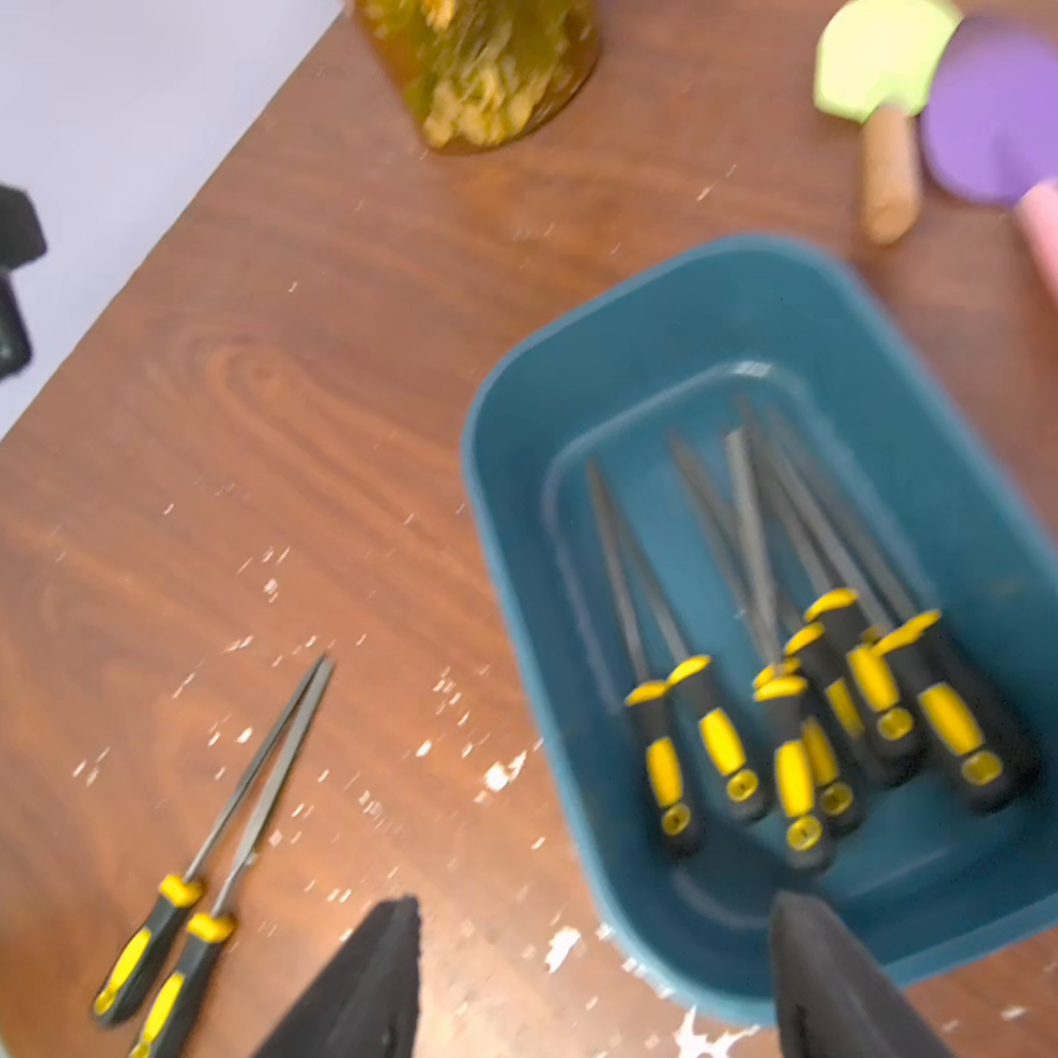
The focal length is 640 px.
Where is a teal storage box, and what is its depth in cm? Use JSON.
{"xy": [752, 315], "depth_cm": 28.1}
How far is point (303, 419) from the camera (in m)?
0.403
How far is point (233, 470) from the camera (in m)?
0.405
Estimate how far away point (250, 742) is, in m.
0.329
